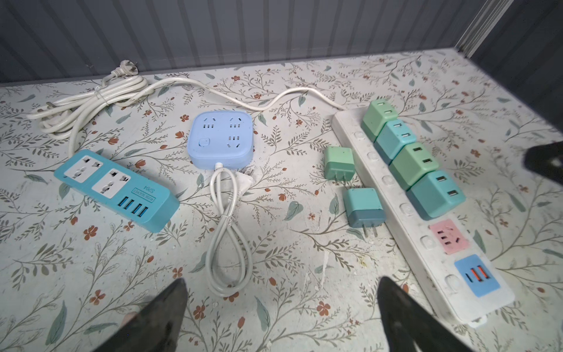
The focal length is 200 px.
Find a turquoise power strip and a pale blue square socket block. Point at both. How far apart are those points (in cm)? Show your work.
Turquoise power strip: pixel (133, 196), depth ~ 24.8 cm
Pale blue square socket block: pixel (362, 204), depth ~ 26.1 cm
Gap across the image ~ 29.3 cm
Depth gap = 26.1 - 24.8 = 1.3 cm
Straight-line distance = sqrt(gap across the image**2 + depth gap**2) = sqrt(29.3**2 + 1.3**2) = 29.3 cm
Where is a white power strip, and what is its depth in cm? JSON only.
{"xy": [458, 306], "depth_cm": 20.2}
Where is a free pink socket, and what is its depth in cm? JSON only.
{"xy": [444, 230], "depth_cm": 24.3}
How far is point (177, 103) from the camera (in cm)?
38.8
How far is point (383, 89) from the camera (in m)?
0.44
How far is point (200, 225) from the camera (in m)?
0.26
